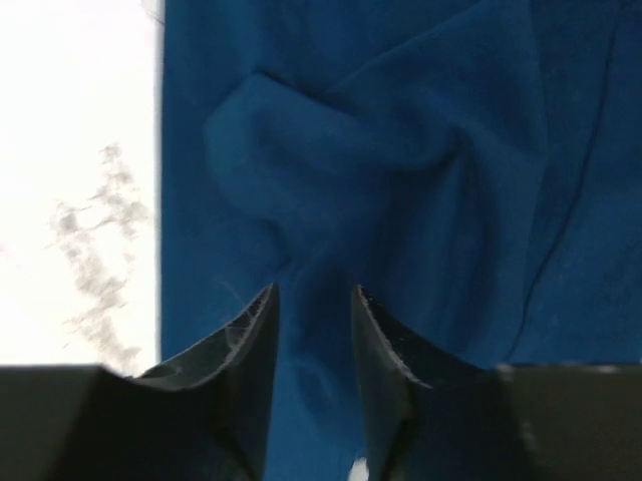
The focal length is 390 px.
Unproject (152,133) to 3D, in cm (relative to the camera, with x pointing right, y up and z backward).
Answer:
(-8.3, 5.4, -19.5)

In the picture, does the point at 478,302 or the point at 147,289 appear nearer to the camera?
the point at 478,302

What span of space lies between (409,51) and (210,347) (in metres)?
0.136

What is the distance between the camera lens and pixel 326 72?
0.557ft

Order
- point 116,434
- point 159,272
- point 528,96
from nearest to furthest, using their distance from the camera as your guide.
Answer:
point 116,434, point 528,96, point 159,272

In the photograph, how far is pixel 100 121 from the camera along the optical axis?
7.87 inches

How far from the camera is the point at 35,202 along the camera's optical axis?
0.217 metres

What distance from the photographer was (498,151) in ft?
0.502

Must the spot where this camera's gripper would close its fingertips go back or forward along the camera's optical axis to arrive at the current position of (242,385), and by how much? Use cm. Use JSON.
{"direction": "back", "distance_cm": 7.4}

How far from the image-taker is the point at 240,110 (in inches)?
6.61

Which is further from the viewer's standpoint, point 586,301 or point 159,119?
point 159,119

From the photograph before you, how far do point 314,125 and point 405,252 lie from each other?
0.218 ft

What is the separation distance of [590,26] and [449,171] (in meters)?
0.074

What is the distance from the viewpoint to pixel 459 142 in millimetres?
156

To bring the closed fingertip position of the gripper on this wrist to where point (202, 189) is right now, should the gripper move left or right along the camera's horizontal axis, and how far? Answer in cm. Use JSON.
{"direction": "left", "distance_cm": 5.6}

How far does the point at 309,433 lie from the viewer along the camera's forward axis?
7.98 inches

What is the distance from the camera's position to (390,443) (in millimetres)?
67

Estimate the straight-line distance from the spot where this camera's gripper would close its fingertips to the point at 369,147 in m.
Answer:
0.065

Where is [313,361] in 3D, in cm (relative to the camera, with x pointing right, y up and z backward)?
(-0.3, -5.9, -19.2)

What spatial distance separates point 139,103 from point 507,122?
0.557 ft

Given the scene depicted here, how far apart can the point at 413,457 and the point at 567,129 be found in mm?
150

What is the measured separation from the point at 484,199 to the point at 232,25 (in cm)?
13.2

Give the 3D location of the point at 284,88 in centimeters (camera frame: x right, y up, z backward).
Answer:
(-1.5, 6.5, -16.6)

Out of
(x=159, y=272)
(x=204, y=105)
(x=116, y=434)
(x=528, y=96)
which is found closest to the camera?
(x=116, y=434)

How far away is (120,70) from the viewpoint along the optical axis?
0.192 metres

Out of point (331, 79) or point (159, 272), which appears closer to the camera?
point (331, 79)

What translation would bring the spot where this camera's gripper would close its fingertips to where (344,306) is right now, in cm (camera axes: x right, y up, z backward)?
(1.4, -1.0, -3.6)
